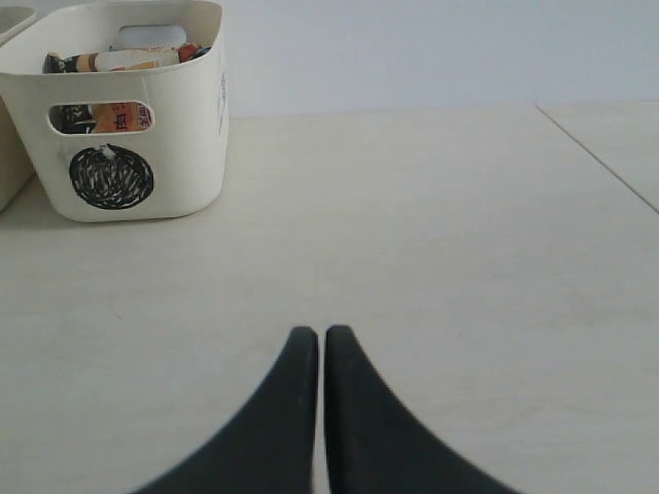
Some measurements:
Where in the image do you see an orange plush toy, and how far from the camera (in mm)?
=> orange plush toy not found
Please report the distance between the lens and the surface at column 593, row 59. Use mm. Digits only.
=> 660
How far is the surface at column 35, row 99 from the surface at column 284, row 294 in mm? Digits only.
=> 237
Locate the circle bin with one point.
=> column 185, row 154
